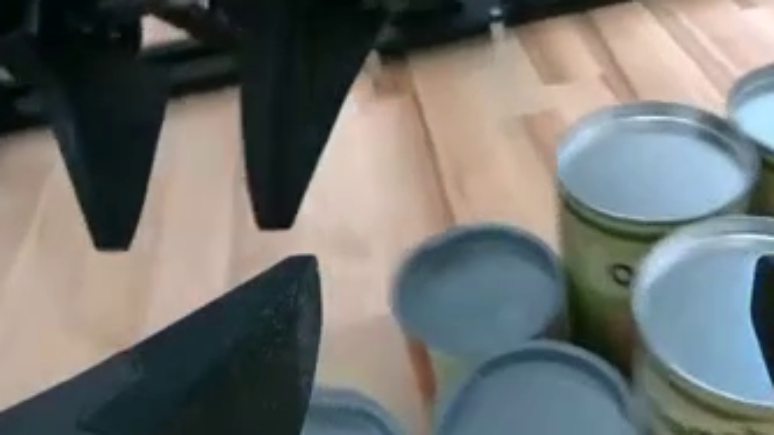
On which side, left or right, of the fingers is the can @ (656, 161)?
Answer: right
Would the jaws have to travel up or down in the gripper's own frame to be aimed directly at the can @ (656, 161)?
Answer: down
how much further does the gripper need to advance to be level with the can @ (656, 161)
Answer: ~14.8 centimetres
